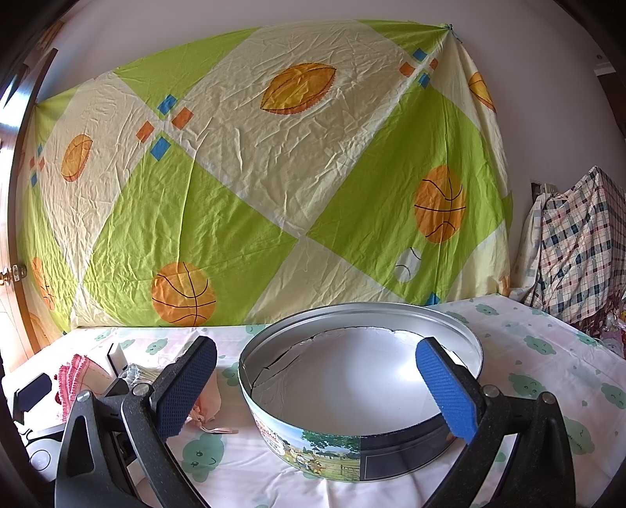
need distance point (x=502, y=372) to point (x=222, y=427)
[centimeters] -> 35 cm
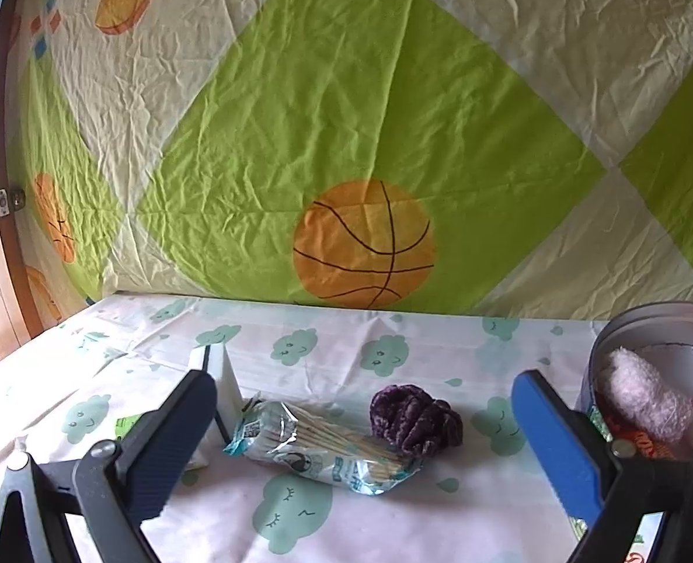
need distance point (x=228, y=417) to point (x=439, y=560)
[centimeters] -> 16 cm
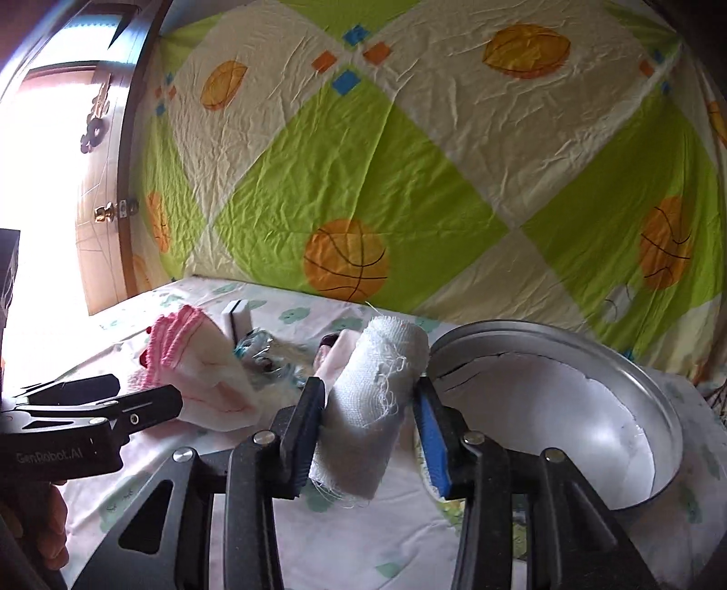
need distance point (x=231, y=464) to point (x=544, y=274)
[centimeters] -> 44 cm
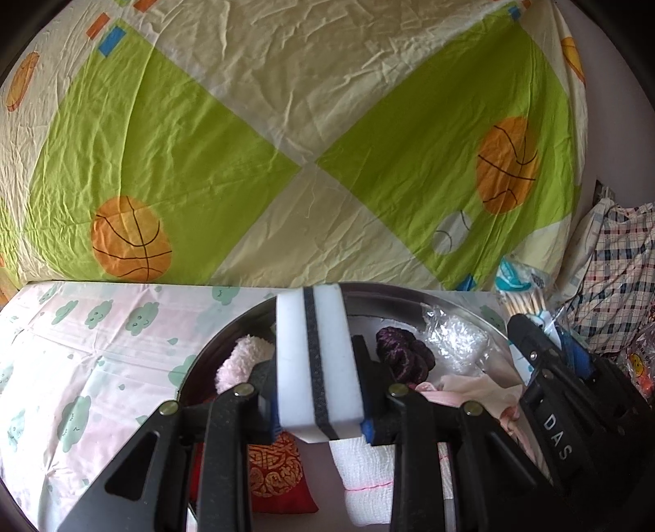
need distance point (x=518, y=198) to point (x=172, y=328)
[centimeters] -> 53 cm
